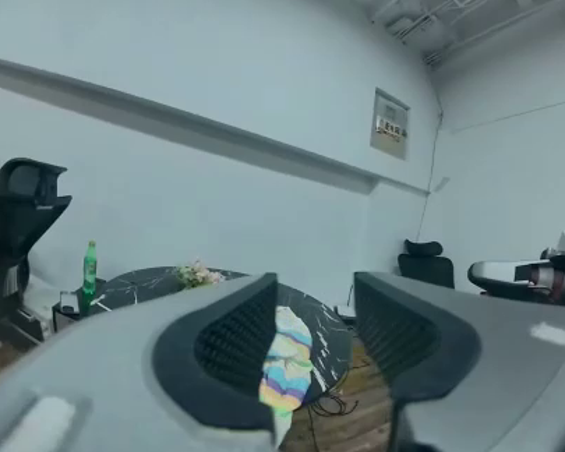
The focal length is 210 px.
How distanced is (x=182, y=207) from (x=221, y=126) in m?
0.531

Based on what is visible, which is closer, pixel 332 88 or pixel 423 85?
pixel 332 88

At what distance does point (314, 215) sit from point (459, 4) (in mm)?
2282

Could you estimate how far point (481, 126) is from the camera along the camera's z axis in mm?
1253

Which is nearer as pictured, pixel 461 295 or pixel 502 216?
pixel 461 295

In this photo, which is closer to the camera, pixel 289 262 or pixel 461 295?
pixel 461 295

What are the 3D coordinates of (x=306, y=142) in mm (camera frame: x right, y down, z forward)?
(144, -522, 1250)

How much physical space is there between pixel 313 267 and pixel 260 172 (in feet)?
2.546

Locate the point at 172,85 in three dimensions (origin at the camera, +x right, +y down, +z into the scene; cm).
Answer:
(-65.0, -73.9, 95.6)

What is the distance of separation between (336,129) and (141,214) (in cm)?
135.5

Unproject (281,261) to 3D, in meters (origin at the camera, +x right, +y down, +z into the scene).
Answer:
(-0.011, 0.242, 1.467)

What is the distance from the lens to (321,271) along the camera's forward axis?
1586 millimetres

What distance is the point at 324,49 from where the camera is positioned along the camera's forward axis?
1178mm

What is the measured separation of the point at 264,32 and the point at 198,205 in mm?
1221

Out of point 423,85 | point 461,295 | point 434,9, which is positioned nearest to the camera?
point 461,295

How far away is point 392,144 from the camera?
151.5 centimetres

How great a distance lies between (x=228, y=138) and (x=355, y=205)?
107.7 cm

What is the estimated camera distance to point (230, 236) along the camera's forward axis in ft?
4.382

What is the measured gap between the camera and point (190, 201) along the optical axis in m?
1.230

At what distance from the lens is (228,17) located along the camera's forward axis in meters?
0.942

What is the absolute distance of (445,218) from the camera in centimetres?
157.7

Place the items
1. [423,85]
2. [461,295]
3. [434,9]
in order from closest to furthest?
[461,295], [434,9], [423,85]

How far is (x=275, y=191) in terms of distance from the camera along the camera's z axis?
139.3cm
